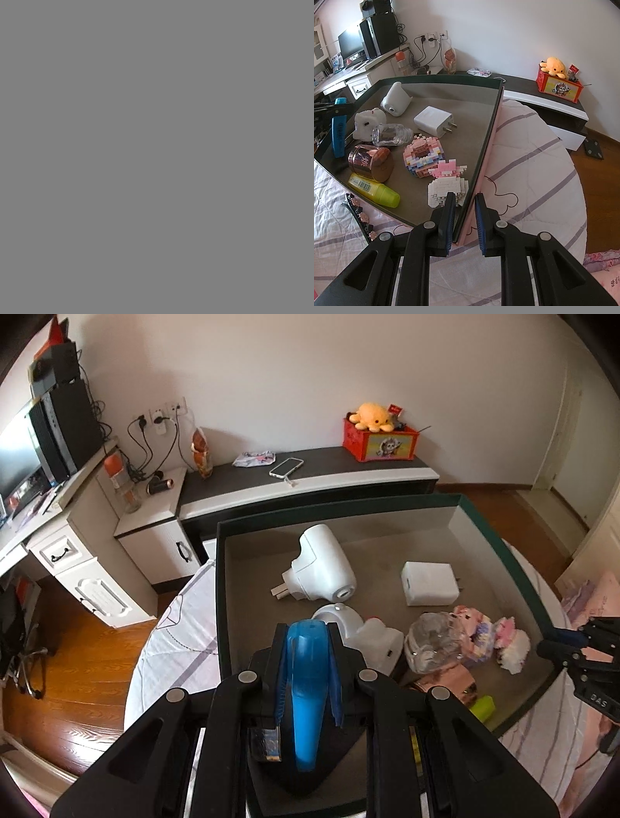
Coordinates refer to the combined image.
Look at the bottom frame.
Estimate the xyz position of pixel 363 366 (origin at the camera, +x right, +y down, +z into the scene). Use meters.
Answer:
(0.277, -0.955, 0.802)

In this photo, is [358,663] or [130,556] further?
[130,556]

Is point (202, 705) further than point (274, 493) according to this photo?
No

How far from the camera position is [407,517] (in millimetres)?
249

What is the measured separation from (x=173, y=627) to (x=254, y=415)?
3.373 ft

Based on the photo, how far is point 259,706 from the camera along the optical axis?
6.7cm

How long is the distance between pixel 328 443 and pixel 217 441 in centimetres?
55.5

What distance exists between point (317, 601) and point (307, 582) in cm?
3.3

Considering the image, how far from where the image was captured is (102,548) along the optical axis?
2.109ft

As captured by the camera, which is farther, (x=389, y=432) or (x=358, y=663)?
(x=389, y=432)

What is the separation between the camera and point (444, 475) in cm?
146.6

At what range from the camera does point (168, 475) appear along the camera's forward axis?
0.929m

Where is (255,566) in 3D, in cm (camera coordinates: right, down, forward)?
(-4.9, -0.3, 23.3)

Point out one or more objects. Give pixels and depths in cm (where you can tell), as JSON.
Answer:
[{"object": "low dark cabinet", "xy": [310, 476], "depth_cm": 92.2}, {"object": "desk", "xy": [57, 547]}, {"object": "dark open box", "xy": [222, 585], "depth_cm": 17.5}]

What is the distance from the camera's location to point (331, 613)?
0.160 m

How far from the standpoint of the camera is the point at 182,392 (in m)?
0.706

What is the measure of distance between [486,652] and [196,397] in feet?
3.864

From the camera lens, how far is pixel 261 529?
0.706ft
